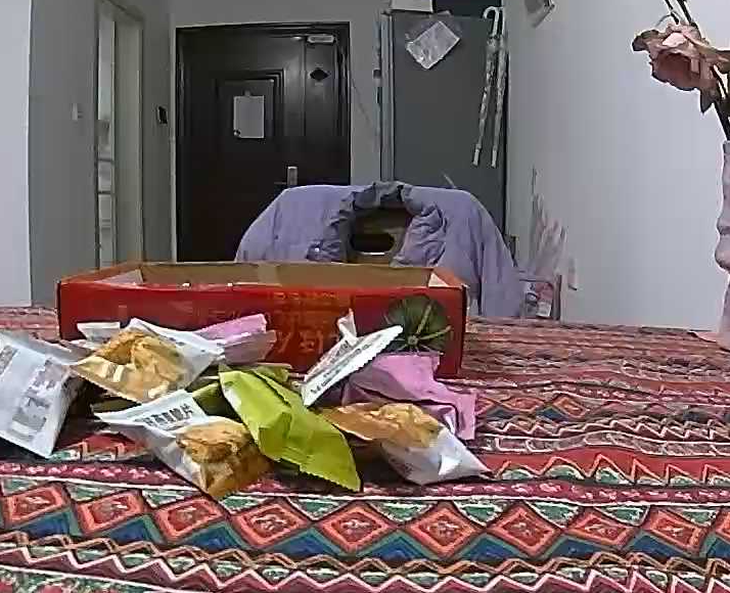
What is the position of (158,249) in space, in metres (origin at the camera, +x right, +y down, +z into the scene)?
(-1.309, -0.316, 4.768)

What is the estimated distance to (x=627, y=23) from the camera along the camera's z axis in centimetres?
159.5

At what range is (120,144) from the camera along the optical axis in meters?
4.19

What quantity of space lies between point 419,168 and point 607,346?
2592mm

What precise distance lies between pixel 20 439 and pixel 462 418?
24.3 cm

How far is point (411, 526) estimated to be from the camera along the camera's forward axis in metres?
0.30

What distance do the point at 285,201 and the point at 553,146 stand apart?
114.3 centimetres

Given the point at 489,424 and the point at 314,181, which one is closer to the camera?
the point at 489,424

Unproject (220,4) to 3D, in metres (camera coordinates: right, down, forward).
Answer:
(-0.905, -2.001, 4.830)

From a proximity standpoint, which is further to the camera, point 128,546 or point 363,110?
point 363,110

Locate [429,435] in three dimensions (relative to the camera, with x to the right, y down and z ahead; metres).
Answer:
(0.031, 0.065, 0.358)

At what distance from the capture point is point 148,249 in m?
4.58

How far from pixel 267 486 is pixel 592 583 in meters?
0.16

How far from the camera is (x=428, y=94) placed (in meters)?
3.24

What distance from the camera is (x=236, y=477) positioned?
33.8 centimetres

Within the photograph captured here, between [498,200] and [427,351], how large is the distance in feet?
9.21

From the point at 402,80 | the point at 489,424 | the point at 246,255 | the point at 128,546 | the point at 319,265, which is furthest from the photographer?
the point at 402,80

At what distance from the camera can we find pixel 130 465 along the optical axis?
35.3 cm

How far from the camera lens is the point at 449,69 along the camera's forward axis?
3.22 metres

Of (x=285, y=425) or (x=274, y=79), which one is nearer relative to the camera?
(x=285, y=425)

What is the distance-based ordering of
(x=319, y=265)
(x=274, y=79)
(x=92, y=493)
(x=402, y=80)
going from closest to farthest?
(x=92, y=493)
(x=319, y=265)
(x=402, y=80)
(x=274, y=79)

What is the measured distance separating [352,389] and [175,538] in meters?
0.16

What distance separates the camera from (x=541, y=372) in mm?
615
